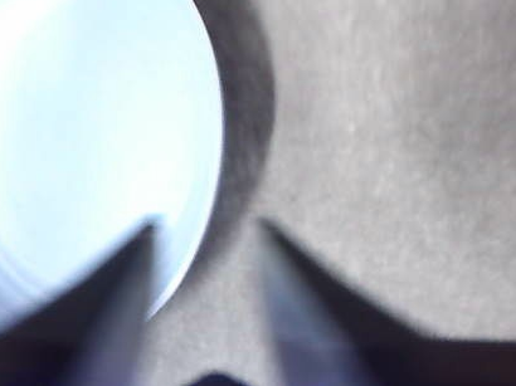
### Is the plate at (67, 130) found on the right side of the jaws from the camera's view?
no

### Estimate how much forward motion is left before the fingertips draw even with the plate.
0.160 meters

